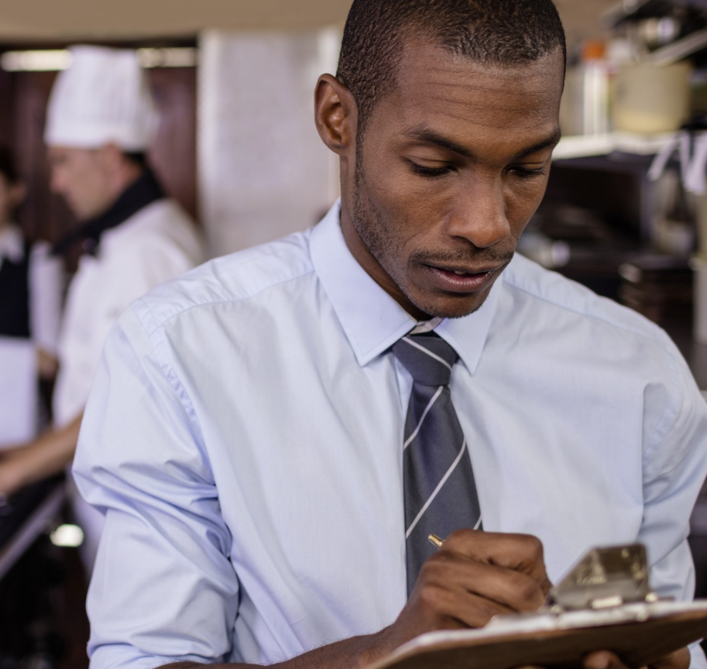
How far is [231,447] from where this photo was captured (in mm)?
1085

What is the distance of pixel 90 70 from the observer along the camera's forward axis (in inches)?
113

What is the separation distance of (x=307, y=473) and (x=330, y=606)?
0.14 metres

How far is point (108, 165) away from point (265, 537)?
6.31ft

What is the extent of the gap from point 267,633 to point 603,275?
1.90 meters

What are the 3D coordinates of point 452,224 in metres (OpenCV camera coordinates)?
(0.10, -0.11, 1.02)

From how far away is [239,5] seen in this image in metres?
5.24

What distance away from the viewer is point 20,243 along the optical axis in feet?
11.5

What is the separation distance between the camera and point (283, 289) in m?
1.19

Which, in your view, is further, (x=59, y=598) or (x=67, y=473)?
(x=59, y=598)

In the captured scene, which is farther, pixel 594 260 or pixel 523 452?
pixel 594 260

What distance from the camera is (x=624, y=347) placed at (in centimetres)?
123

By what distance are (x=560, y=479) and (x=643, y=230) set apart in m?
3.00

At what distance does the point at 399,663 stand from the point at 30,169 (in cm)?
517

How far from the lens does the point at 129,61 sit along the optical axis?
116 inches

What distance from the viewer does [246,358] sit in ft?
3.69

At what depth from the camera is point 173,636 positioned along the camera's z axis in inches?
40.2

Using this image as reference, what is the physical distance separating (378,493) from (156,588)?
25 centimetres

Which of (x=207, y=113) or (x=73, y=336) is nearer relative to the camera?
(x=73, y=336)

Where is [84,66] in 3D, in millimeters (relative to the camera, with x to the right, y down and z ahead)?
(-762, -761, 2877)

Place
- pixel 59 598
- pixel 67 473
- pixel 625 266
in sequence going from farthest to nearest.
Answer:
pixel 59 598 → pixel 67 473 → pixel 625 266

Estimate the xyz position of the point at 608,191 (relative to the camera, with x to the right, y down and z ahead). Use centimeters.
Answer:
(118, -66, 471)

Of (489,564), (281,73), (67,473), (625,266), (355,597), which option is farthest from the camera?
(281,73)
